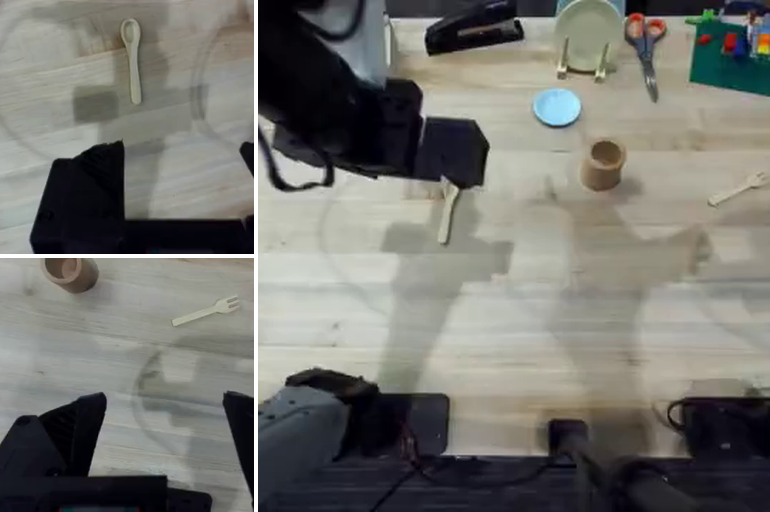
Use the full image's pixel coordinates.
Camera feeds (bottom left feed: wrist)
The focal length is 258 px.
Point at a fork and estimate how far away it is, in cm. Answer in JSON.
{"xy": [206, 310], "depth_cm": 41.3}
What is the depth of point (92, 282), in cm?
40.4
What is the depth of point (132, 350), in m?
0.426
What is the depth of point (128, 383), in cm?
43.2
